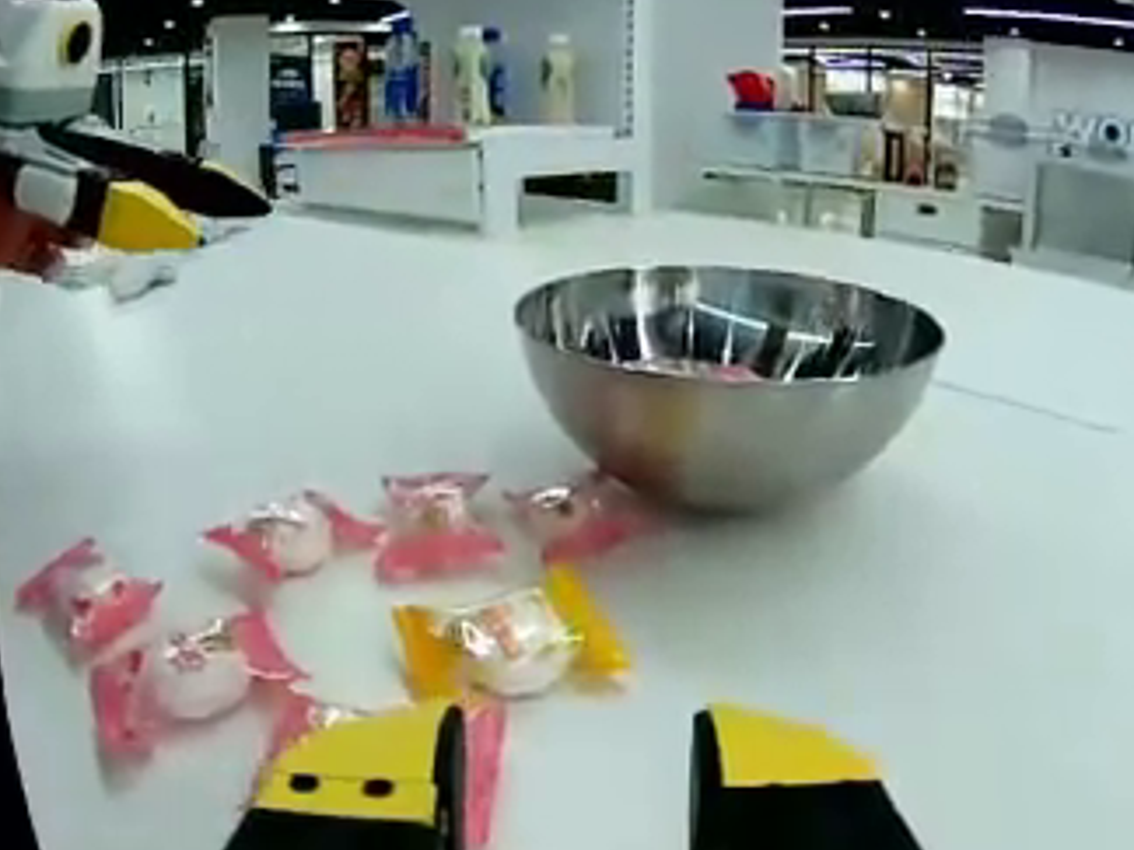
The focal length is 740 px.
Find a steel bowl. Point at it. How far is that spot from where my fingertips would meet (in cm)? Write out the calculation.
Where the fingertips would meet: at (639, 658), depth: about 12.8 cm
Steel bowl: at (712, 386), depth: about 25.2 cm
Forward = object depth - fingertip depth = 25.2 - 12.8 = 12.4 cm
Right of the fingertips: about 3.5 cm
Down from the fingertips: about -4.5 cm
Distance = sqrt(forward^2 + right^2 + down^2) = sqrt(12.4^2 + 3.5^2 + (-4.5)^2) = 13.6 cm
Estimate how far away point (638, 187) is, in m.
1.353
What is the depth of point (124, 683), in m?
0.193
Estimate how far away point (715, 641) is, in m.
0.248
